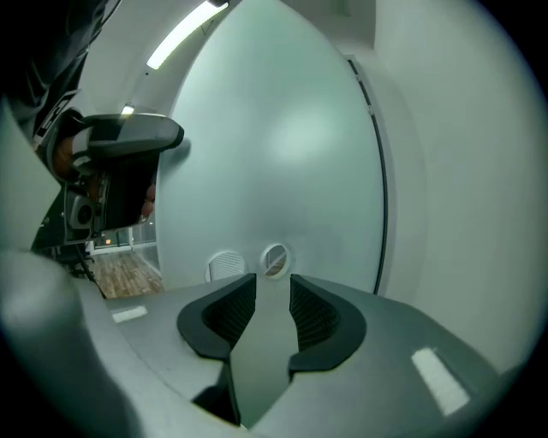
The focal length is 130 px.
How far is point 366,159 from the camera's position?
23.43 inches

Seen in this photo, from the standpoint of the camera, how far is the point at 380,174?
571mm

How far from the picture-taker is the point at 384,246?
0.53 meters

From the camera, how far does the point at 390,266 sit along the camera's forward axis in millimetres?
501

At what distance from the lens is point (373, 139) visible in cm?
57.3

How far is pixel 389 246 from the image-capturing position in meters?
0.51

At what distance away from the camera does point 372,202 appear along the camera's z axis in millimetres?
588

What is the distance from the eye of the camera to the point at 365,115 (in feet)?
1.89
